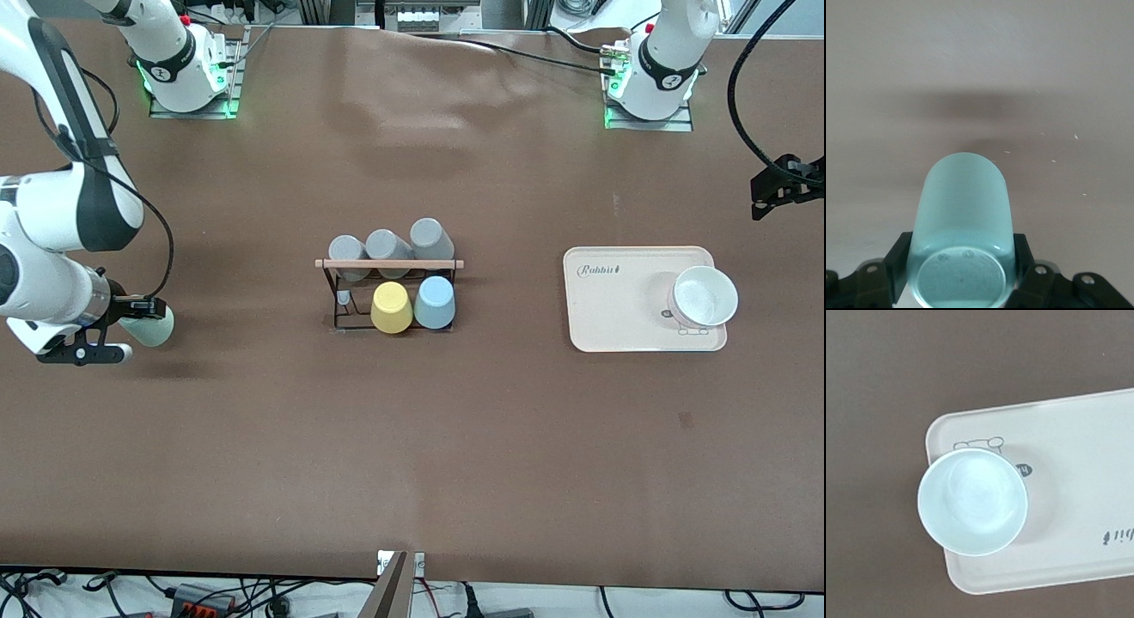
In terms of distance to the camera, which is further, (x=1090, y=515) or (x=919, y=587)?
(x=919, y=587)

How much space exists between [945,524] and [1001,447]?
10.8 cm

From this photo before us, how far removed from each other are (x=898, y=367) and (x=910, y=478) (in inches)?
5.17

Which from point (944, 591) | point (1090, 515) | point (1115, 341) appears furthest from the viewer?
point (944, 591)

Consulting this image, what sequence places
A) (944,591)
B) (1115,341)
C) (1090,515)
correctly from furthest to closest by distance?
(944,591) → (1090,515) → (1115,341)

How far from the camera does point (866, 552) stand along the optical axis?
0.637 m

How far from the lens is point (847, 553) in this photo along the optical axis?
641 mm

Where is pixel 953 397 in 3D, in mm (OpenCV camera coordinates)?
(-30, -78, 589)

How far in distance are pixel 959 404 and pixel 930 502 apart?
0.117 m

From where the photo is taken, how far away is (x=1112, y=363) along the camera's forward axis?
0.554m

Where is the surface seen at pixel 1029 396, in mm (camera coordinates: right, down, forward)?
(58, -79, 575)

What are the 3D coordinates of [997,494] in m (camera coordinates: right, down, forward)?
(0.021, 0.035, 0.582)

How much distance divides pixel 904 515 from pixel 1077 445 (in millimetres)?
224

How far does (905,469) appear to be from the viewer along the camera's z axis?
612 millimetres

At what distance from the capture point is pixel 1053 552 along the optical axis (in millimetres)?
599

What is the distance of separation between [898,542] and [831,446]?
0.455 ft

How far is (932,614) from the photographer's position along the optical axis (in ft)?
2.091

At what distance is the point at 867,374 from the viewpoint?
1.968 feet

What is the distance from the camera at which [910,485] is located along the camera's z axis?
614 millimetres

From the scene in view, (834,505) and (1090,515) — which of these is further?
(834,505)

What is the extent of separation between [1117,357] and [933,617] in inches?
15.15

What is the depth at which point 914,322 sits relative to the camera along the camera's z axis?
581mm

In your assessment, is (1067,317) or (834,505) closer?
(1067,317)
